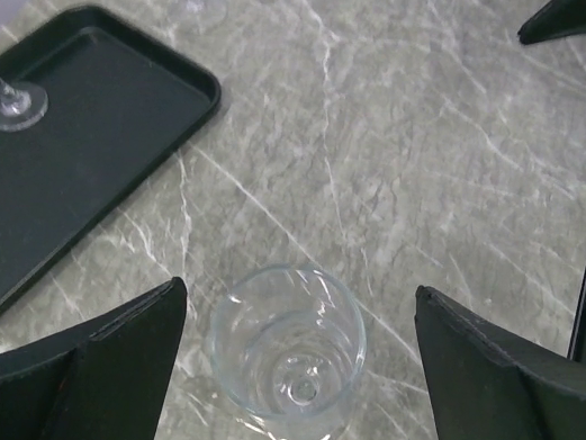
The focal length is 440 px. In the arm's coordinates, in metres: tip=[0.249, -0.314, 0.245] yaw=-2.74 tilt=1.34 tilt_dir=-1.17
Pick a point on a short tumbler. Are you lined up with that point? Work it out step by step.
Short tumbler: pixel (287, 328)
Going straight down, the gripper lands at: (314, 390)
Error right in the picture: about -0.024 m
Error up in the picture: about 0.051 m
Picture right, in the arm's axes = (cos(yaw), sin(yaw)) = (cos(-2.74), sin(-2.74)) = (-0.920, -0.391)
Picture up, in the arm's axes = (-sin(yaw), cos(yaw)) = (0.391, -0.920)
Move = error right * picture right + error up * picture up = -0.024 * (-0.920, -0.391) + 0.051 * (0.391, -0.920) = (0.042, -0.038) m
Target = tip + move = (0.249, -0.314) + (0.042, -0.038) = (0.291, -0.352) m
Length of the move = sqrt(0.042^2 + (-0.038)^2) = 0.057 m
Lined up (within 0.02 m)? 0.057 >= 0.02, so no
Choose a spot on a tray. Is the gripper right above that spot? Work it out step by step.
Tray: pixel (127, 98)
Going straight down, the gripper lands at: (314, 390)
Error right in the picture: about -0.210 m
Error up in the picture: about 0.302 m
Picture right, in the arm's axes = (cos(yaw), sin(yaw)) = (cos(-2.74), sin(-2.74)) = (-0.920, -0.391)
Picture up, in the arm's axes = (-sin(yaw), cos(yaw)) = (0.391, -0.920)
Move = error right * picture right + error up * picture up = -0.210 * (-0.920, -0.391) + 0.302 * (0.391, -0.920) = (0.311, -0.196) m
Target = tip + move = (0.249, -0.314) + (0.311, -0.196) = (0.560, -0.510) m
Length of the move = sqrt(0.311^2 + (-0.196)^2) = 0.368 m
Lined up (within 0.02 m)? 0.368 >= 0.02, so no
